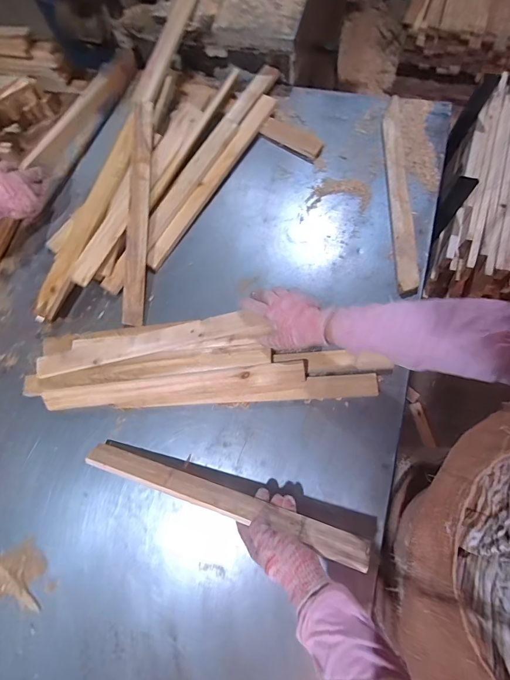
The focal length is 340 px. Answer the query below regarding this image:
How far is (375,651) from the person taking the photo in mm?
355

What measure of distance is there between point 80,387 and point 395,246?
2.104ft

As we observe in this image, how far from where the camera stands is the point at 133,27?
2.568 ft

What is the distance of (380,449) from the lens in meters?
0.587

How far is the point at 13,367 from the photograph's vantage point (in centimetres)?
67.9

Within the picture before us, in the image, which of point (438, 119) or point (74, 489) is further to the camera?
point (438, 119)

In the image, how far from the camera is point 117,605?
1.827 ft

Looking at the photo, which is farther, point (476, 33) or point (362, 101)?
point (476, 33)

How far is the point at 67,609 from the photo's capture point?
1.829 ft

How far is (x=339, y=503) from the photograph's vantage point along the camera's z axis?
56.9cm

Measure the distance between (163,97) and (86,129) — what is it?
192 millimetres

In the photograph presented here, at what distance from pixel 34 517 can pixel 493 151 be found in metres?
1.116

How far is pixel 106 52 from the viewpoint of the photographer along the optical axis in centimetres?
108.8

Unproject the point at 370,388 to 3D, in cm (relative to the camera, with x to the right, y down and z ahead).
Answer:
(20.0, 8.5, 60.0)

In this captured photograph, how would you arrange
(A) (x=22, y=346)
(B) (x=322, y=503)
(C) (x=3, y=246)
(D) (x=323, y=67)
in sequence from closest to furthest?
(B) (x=322, y=503) → (A) (x=22, y=346) → (C) (x=3, y=246) → (D) (x=323, y=67)

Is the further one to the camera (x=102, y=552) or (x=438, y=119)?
(x=438, y=119)

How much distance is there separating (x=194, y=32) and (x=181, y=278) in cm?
53.2

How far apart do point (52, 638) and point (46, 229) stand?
744 millimetres

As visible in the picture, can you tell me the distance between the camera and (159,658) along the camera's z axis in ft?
1.712

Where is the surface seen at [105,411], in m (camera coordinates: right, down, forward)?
(-0.288, 0.137, 0.663)

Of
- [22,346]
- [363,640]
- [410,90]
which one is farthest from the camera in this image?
[410,90]

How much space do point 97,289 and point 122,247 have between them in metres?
0.105

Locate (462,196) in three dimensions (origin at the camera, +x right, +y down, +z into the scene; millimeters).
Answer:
(390, -269, 646)
